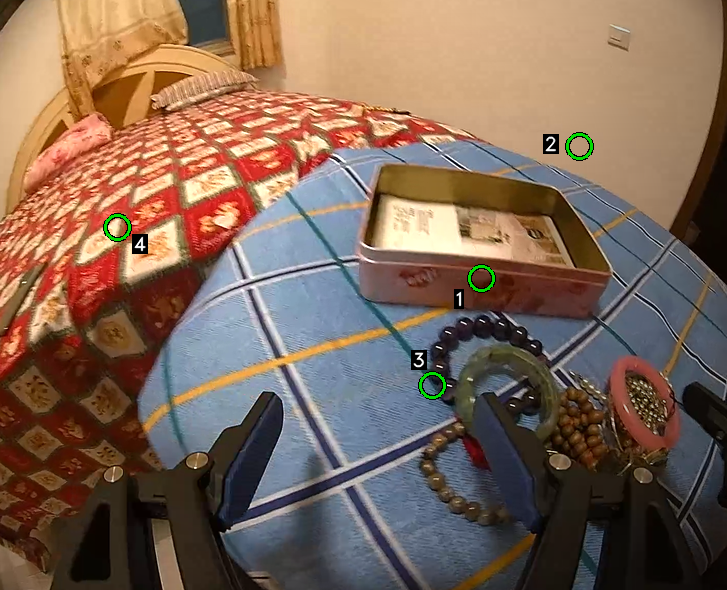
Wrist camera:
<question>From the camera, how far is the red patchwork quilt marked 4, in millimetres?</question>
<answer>343</answer>
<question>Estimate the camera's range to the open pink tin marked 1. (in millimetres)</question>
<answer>202</answer>
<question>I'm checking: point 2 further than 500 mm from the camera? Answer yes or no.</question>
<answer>Yes</answer>
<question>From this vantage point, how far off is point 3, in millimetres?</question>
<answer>179</answer>
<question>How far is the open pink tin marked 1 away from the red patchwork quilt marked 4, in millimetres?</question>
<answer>463</answer>
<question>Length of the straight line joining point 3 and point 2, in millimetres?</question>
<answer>1346</answer>
